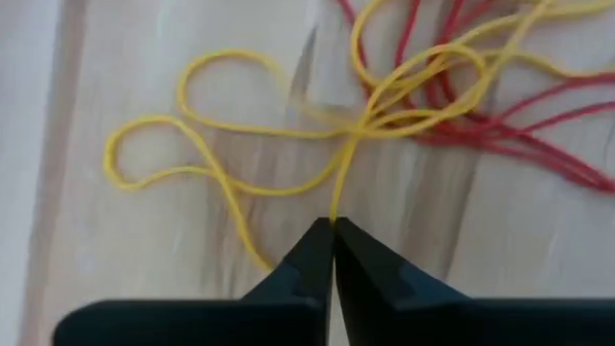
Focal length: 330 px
i need the depth for the spot at <260, 171>
1. 59 millimeters
2. 107 millimeters
3. 32 millimeters
4. 196 millimeters
Answer: 2.
Where along the depth axis is the spot at <162, 180>, counting from the camera?
1. 35 millimeters
2. 63 millimeters
3. 112 millimeters
4. 199 millimeters
Answer: 3.
Judging from the image, how far is the spot at <172, 66> from the spot at <76, 337>?
1. 44 millimeters
2. 93 millimeters
3. 195 millimeters
Answer: 2.
Next, the distance between the spot at <2, 47> and the spot at <260, 171>.
1. 156 millimeters
2. 240 millimeters
3. 101 millimeters
Answer: 3.
Compute the depth of the spot at <172, 66> in camera coordinates.
1. 108 millimeters
2. 220 millimeters
3. 154 millimeters
Answer: 1.
